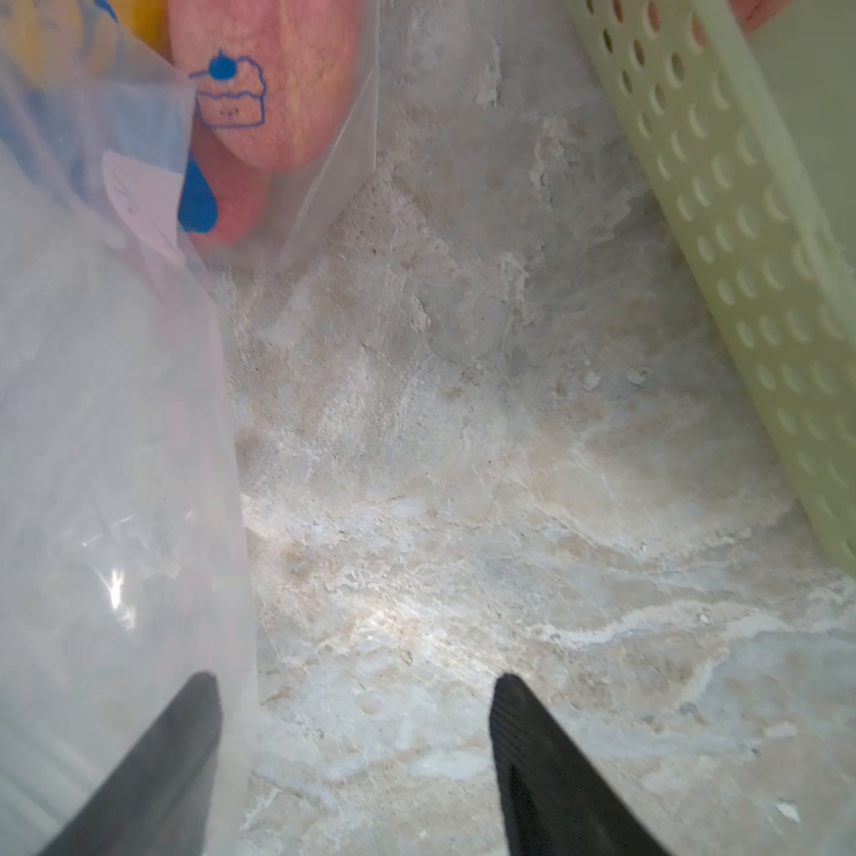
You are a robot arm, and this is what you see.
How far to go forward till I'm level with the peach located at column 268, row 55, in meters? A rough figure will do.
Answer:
0.12
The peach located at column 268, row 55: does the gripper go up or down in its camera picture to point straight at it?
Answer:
up
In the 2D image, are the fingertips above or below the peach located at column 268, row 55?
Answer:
below
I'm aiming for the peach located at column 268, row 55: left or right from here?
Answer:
left
